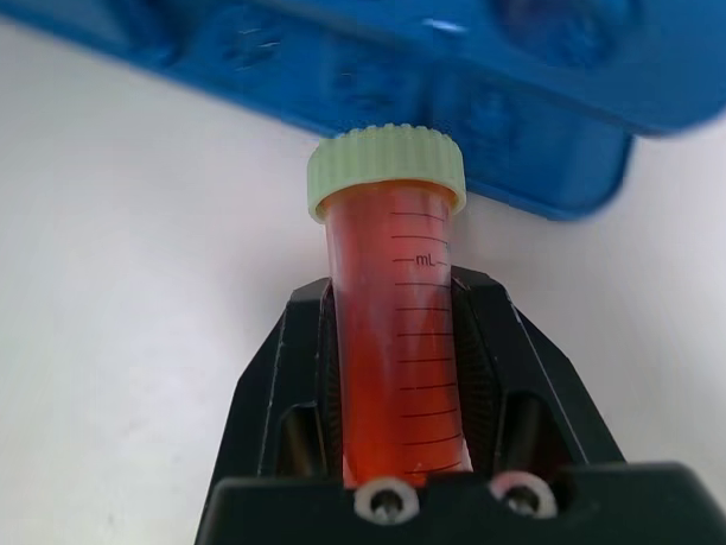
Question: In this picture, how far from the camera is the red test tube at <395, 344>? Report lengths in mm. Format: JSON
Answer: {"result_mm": 84}

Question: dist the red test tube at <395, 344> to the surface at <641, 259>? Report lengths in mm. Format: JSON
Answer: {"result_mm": 74}

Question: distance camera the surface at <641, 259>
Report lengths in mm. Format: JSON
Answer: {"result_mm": 118}

